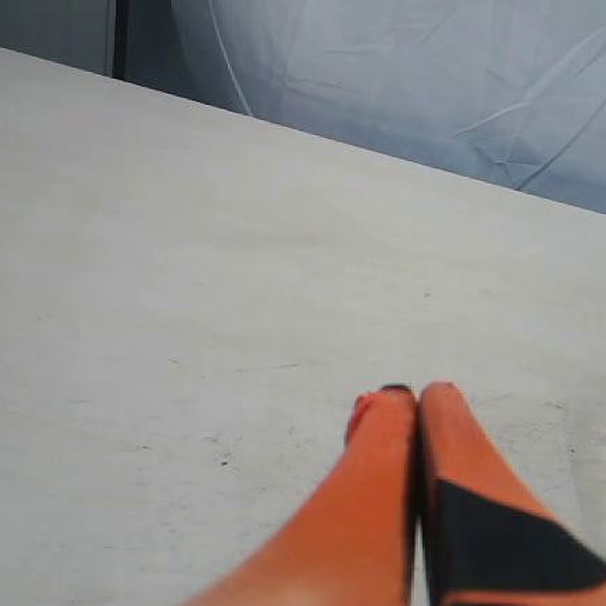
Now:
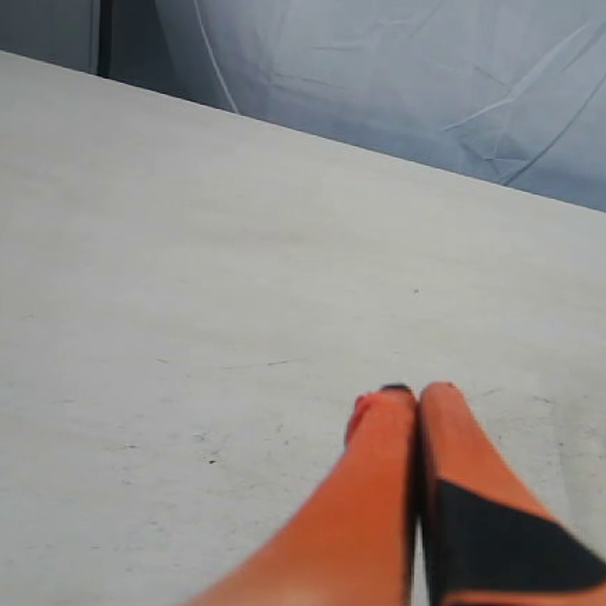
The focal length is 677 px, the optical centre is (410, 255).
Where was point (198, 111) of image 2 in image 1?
[212, 114]
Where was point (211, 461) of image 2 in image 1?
[224, 463]
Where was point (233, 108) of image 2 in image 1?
[247, 111]
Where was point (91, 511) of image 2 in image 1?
[105, 511]
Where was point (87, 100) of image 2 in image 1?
[103, 102]
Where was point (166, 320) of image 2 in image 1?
[179, 322]
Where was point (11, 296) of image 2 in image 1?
[27, 296]
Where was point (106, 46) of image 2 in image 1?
[122, 48]
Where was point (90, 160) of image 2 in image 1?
[106, 162]
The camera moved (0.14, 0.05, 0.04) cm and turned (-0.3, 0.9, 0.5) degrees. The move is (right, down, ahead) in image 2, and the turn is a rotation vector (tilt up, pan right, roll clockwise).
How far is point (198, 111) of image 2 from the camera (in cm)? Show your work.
In image 1: (212, 114)
Lens distortion: small
Corrected for the turn = (212, 114) rotated by (0.3, -0.9, -0.5) degrees = (199, 111)
Disparity in x = 199 − 198 = 1 px, too small to triangulate
Depth by eye ≈ 65.3 cm
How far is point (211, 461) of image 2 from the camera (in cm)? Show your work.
In image 1: (224, 463)
Lens distortion: small
Corrected for the turn = (224, 463) rotated by (0.3, -0.9, -0.5) degrees = (215, 462)
Disparity in x = 215 − 211 = 4 px, too small to triangulate
Depth by eye ≈ 32.1 cm
